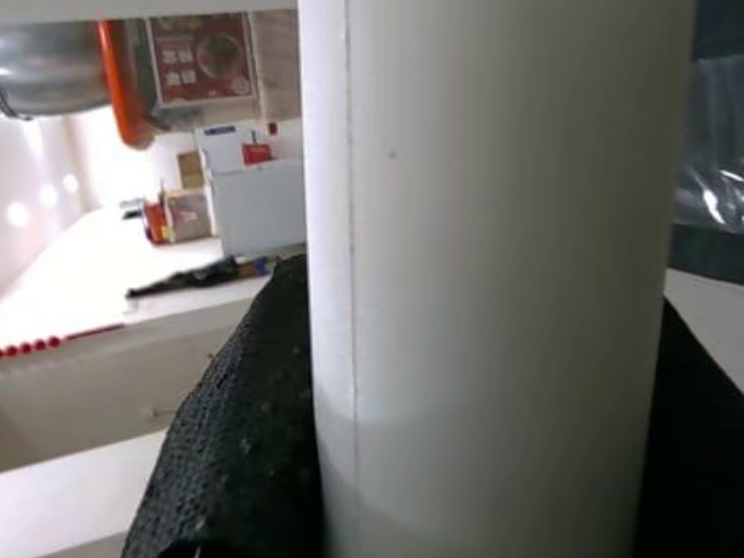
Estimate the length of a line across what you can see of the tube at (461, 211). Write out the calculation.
Real size: about 3.3 cm
Edges: (307, 211), (668, 211)
Size in the image = 668 - 307 = 361 px
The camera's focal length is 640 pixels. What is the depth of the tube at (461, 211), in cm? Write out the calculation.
Depth = focal length * real size / size in the image = 640 * 3.3 / 361 = 5.9 cm
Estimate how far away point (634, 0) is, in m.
0.05
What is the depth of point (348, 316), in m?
0.06
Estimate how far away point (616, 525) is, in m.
0.06
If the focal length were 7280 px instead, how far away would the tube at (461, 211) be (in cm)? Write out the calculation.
Depth = focal length * real size / size in the image = 7280 * 3.3 / 361 = 66.5 cm
